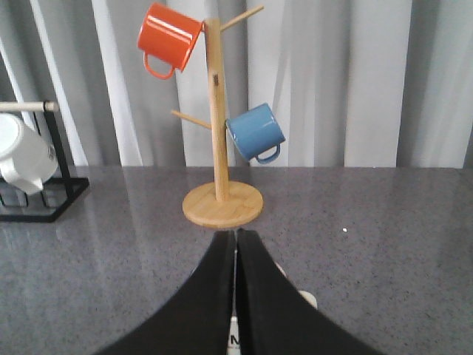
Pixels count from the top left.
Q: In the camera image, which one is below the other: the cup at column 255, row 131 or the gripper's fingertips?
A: In the camera image, the gripper's fingertips are below the cup at column 255, row 131.
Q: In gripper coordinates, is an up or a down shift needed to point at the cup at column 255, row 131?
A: You'd move down.
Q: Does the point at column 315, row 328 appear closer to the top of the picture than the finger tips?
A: No.
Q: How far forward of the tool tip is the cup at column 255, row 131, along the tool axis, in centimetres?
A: Roughly 40.1 centimetres ahead of the tips.
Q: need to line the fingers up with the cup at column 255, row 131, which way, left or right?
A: Looks like right.
